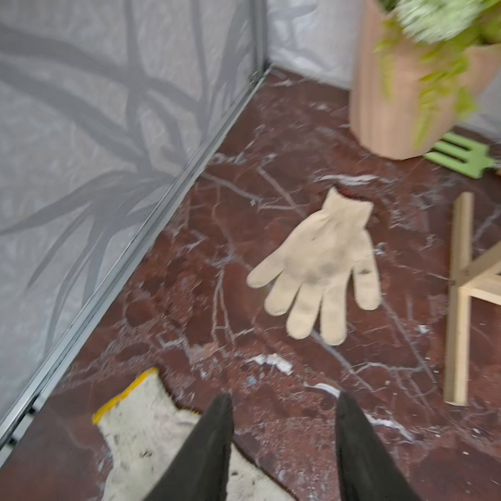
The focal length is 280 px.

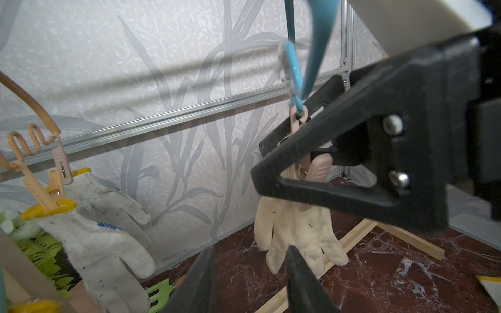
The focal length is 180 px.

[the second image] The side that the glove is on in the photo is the left.
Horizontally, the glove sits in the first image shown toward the right.
